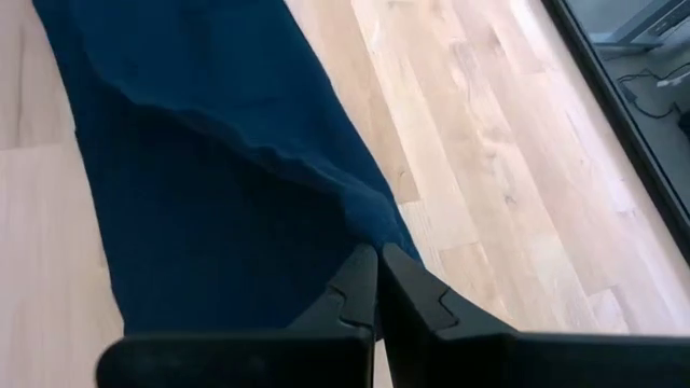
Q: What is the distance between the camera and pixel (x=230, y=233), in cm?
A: 26.9 centimeters
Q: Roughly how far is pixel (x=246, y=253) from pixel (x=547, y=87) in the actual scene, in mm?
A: 412 millimeters
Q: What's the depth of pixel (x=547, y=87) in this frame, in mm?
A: 437 millimeters
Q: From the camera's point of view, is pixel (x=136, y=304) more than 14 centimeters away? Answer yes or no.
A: yes
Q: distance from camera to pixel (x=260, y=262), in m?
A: 0.265 meters
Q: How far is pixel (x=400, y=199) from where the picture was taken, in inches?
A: 12.8 inches
